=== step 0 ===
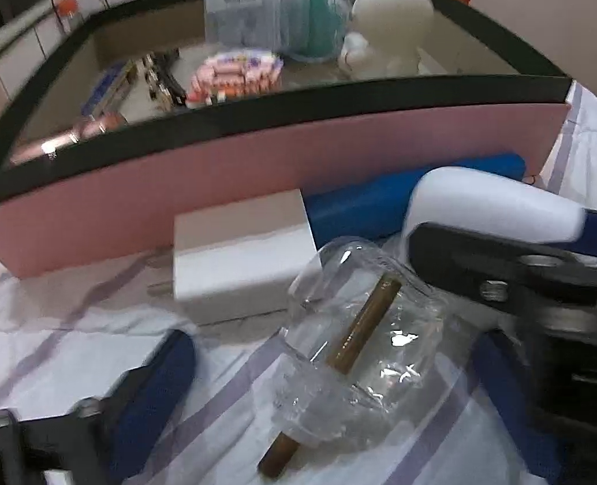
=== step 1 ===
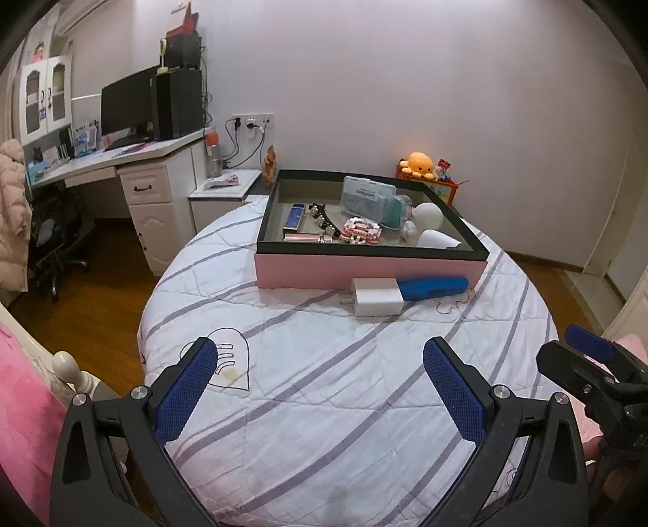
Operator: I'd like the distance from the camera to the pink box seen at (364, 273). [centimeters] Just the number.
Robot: 26.5
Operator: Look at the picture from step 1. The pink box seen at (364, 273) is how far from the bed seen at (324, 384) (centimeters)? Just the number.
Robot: 12.7
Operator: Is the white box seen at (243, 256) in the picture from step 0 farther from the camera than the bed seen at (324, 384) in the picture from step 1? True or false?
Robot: false
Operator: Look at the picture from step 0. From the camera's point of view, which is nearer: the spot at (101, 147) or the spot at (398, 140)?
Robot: spot at (101, 147)
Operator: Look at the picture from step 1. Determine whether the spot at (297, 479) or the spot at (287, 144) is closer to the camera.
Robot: spot at (297, 479)
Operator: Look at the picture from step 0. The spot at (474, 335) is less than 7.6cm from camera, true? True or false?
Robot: false
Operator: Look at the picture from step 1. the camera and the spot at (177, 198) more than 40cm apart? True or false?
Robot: true
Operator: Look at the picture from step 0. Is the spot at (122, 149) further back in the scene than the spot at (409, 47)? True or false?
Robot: false
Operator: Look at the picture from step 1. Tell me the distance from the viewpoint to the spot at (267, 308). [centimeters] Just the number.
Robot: 24.7
